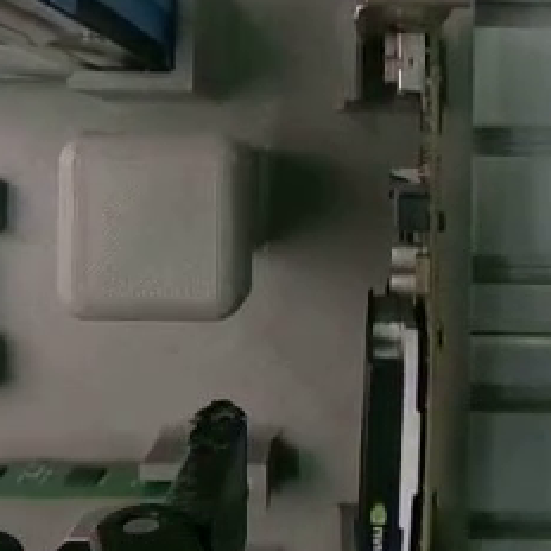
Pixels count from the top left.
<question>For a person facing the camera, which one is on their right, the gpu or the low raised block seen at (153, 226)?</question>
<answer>The low raised block</answer>
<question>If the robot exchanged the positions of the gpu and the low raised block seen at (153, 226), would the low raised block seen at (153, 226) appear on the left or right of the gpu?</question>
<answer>Right</answer>
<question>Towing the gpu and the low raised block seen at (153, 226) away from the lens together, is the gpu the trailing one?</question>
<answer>No</answer>
